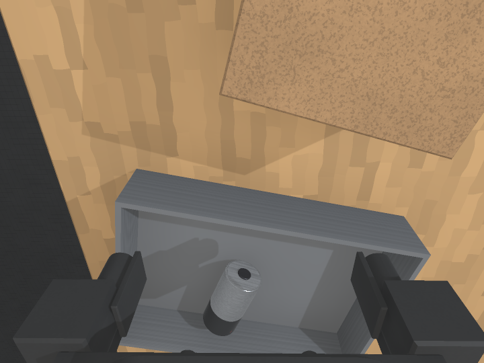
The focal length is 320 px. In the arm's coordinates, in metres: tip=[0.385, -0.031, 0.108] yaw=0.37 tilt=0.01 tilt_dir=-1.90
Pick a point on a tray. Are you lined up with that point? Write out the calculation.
Tray: pixel (288, 267)
Spot straight below the gripper: (248, 188)
Gap right in the image ≈ 0.028 m
Gap up in the image ≈ -0.063 m
Image right, in the arm's axes = (cos(yaw), sin(yaw)) = (cos(0.37), sin(0.37)) = (0.932, 0.362)
Image up, in the arm's axes = (-sin(yaw), cos(yaw)) = (-0.362, 0.932)
Move = gap right · image right + gap up · image up = 0.028 · (0.932, 0.362) + (-0.063) · (-0.362, 0.932) = (0.049, -0.049) m
Goal = tip + move = (0.385, -0.031) + (0.049, -0.049) = (0.434, -0.080) m
Length of the move = √(0.049² + (-0.049)²) = 0.069 m
Lined up (within 0.02 m)? 0.069 ≥ 0.02, so no
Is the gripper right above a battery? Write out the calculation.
Battery: pixel (232, 297)
Spot straight below the gripper: (248, 188)
Gap right in the image ≈ -0.010 m
Gap up in the image ≈ -0.065 m
Image right, in the arm's axes = (cos(yaw), sin(yaw)) = (cos(0.37), sin(0.37)) = (0.932, 0.362)
Image up, in the arm's axes = (-sin(yaw), cos(yaw)) = (-0.362, 0.932)
Move = gap right · image right + gap up · image up = -0.010 · (0.932, 0.362) + (-0.065) · (-0.362, 0.932) = (0.014, -0.064) m
Goal = tip + move = (0.385, -0.031) + (0.014, -0.064) = (0.399, -0.095) m
Length of the move = √(0.014² + (-0.064)²) = 0.066 m
Lined up (within 0.02 m)? 0.066 ≥ 0.02, so no
